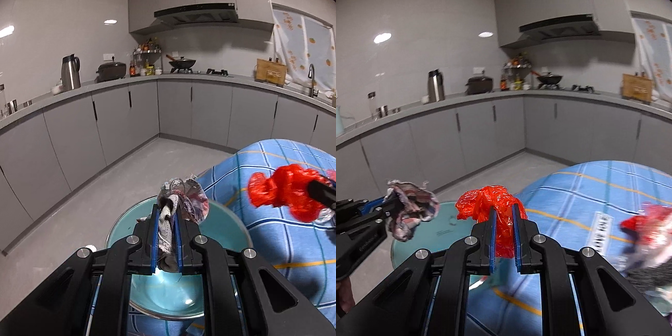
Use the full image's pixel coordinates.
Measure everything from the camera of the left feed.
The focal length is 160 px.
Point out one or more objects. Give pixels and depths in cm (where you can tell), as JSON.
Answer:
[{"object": "striped rag", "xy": [185, 199]}, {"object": "teal bin", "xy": [228, 227], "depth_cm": 25.7}, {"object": "desk", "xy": [294, 246]}]

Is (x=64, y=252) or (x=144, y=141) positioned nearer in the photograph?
(x=64, y=252)

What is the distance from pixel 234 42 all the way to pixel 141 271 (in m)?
2.177

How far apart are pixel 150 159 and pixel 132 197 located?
52.7 centimetres

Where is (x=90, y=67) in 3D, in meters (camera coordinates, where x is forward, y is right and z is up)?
(1.351, -0.854, 1.117)

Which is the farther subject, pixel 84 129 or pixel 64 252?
pixel 84 129

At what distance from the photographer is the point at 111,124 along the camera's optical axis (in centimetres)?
124.0

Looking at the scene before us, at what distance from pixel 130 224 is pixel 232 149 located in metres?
1.515

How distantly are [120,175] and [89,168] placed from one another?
0.954 feet

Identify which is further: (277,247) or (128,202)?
(128,202)

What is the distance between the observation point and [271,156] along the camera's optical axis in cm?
37.1

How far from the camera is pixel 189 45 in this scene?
64.20 inches

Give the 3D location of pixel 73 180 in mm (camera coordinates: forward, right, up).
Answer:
(1054, -713, -89)

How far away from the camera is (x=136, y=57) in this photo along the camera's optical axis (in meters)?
1.788

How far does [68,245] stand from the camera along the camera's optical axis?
2.501 feet

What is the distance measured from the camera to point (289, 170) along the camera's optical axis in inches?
4.78

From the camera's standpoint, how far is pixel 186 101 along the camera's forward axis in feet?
5.091

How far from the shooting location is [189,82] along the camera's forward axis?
1413mm
